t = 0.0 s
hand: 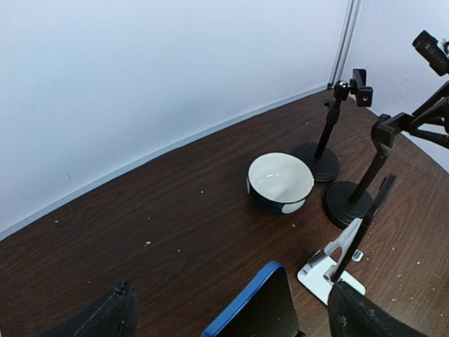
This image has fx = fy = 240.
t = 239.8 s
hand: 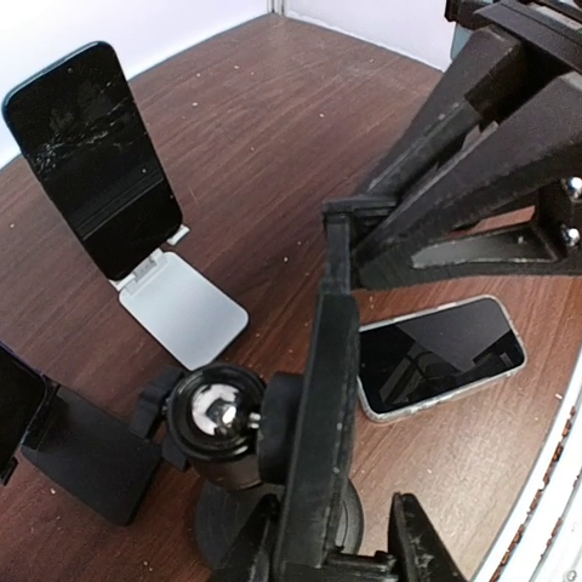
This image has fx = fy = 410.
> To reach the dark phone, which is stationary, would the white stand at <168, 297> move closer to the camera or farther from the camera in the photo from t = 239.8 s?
closer
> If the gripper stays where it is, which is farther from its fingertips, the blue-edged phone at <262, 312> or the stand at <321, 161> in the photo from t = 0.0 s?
stand
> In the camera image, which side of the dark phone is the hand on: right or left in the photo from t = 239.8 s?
right
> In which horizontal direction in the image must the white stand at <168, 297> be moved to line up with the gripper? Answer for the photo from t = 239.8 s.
right
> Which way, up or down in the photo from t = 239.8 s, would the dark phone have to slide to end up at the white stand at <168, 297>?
down
